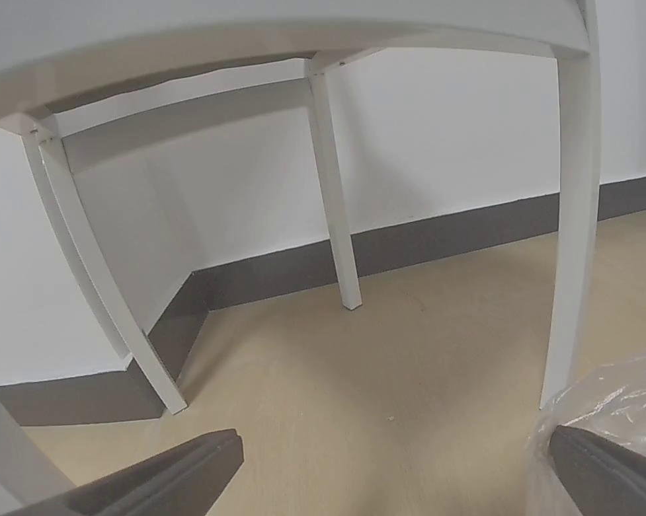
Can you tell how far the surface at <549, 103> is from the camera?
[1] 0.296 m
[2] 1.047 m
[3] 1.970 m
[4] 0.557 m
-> [4]
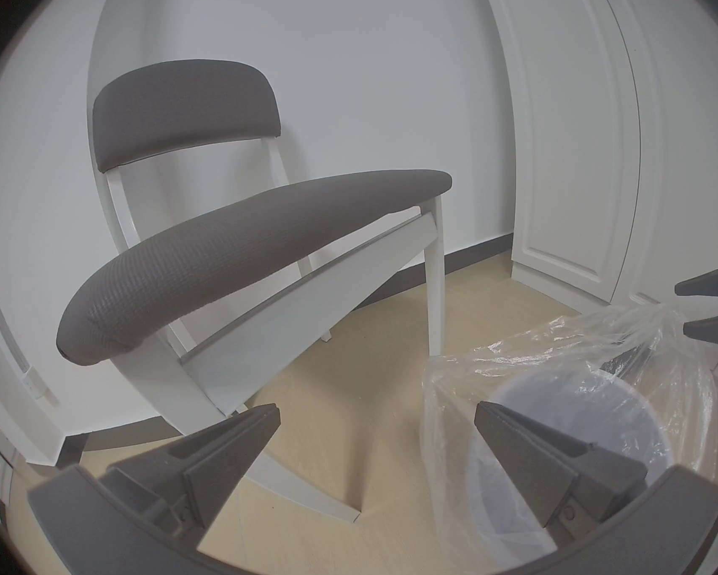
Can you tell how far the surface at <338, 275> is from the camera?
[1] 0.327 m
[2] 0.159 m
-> [2]
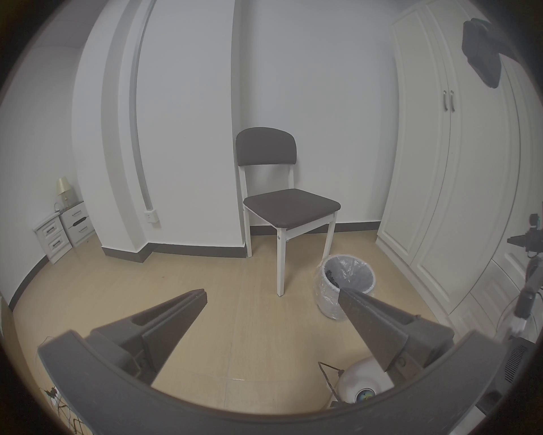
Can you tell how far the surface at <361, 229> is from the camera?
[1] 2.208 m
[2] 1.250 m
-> [2]
